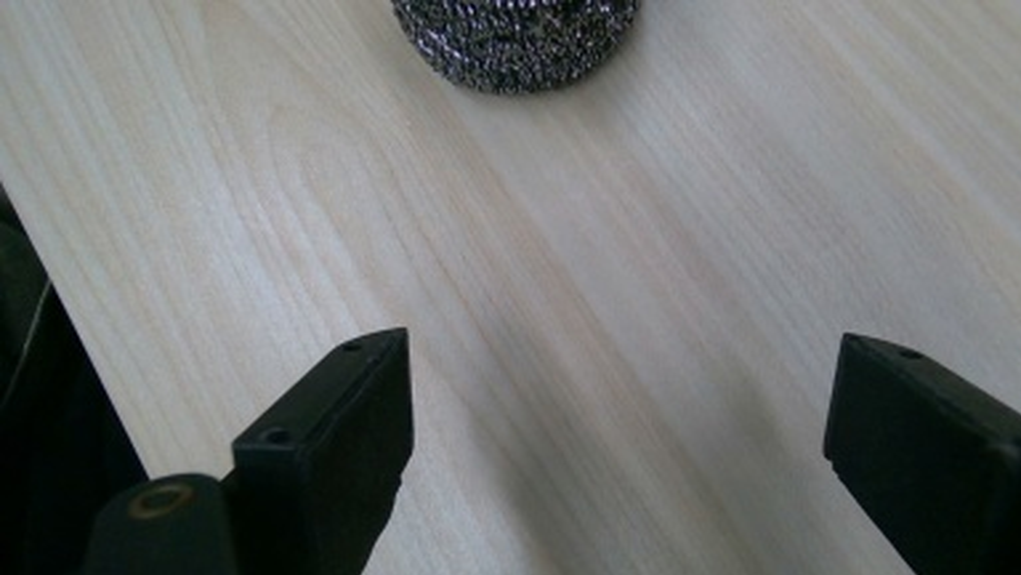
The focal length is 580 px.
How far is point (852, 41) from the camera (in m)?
0.130
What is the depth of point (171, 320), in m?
0.137
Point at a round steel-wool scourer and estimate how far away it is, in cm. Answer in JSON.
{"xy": [503, 46], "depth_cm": 12.1}
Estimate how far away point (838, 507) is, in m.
0.117
